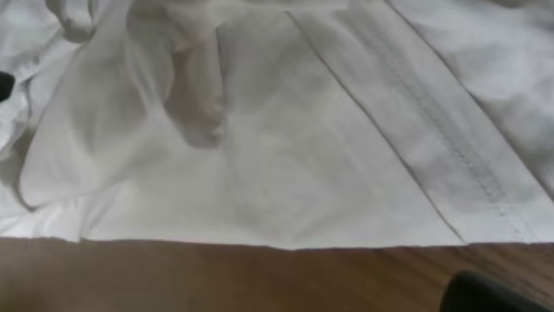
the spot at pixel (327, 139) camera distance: 10 inches.
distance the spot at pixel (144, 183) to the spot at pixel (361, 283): 5 inches.
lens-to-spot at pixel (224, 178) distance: 11 inches.
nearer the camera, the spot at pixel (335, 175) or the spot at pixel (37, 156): The spot at pixel (335, 175).
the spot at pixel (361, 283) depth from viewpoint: 10 inches.
